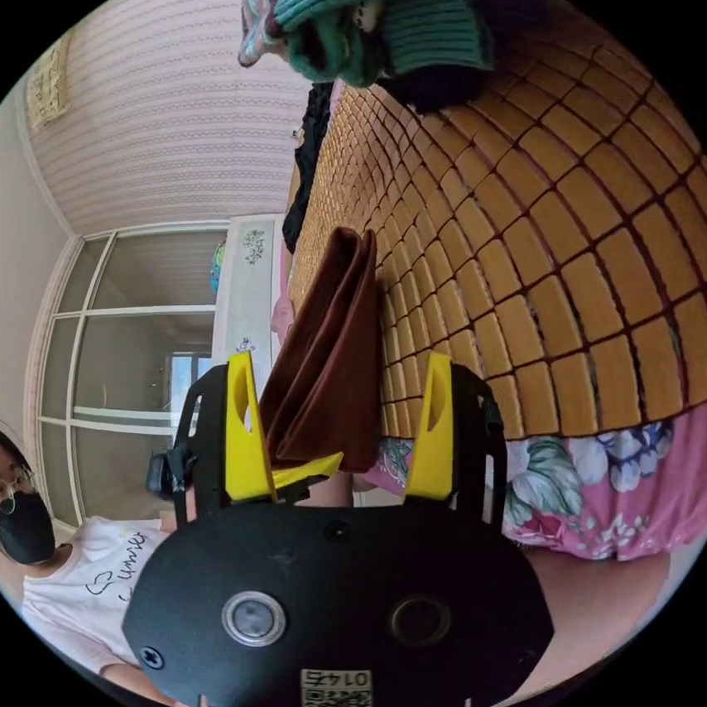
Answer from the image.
**Depth of pixel (226, 349) from the viewer? [centimetres]**
129.1 cm

**Depth of pixel (379, 384) from the viewer? [centimetres]**
24.2 cm

**Depth of pixel (226, 249) from the viewer? [centimetres]**
141.9 cm

**Depth of pixel (405, 369) from the viewer? [centimetres]**
20.1 cm

**Depth of pixel (353, 379) from the viewer? [centimetres]**
21.0 cm

**Depth of pixel (427, 286) from the viewer? [centimetres]**
16.7 cm

